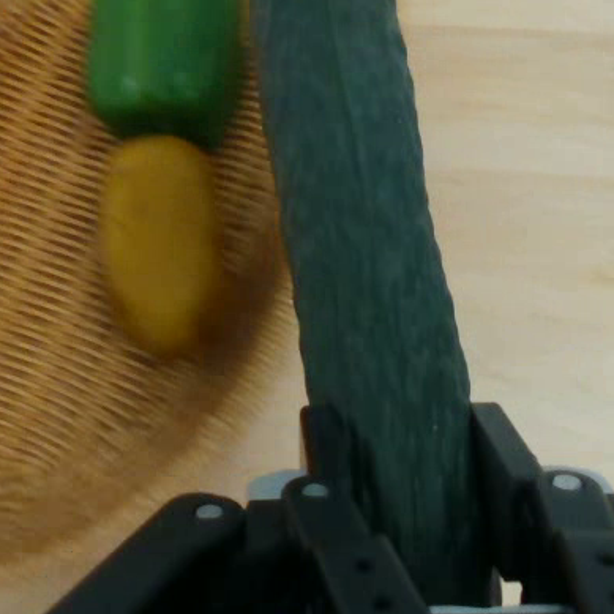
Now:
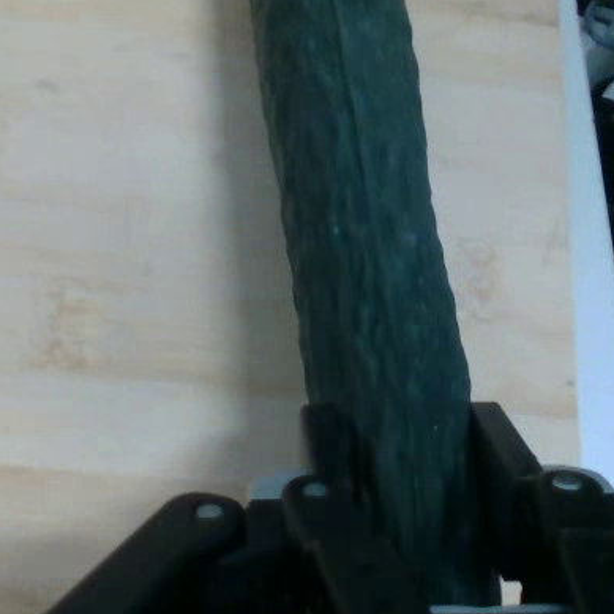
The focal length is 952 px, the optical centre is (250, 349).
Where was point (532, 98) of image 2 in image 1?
out of view
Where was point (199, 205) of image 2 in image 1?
out of view
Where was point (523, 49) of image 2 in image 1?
out of view
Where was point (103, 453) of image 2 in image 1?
out of view
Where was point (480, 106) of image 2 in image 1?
out of view
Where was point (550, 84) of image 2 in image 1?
out of view
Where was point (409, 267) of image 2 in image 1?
moved
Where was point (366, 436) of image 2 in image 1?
moved
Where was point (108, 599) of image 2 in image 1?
on the gripper
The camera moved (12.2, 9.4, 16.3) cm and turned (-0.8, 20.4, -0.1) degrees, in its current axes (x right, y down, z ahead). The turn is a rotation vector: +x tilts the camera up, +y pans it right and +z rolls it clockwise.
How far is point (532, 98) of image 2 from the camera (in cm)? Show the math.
In image 1: out of view, so can't triangulate
Depth ≈ 28.4 cm
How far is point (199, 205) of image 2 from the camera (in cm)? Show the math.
In image 1: out of view, so can't triangulate
Depth ≈ 25.0 cm
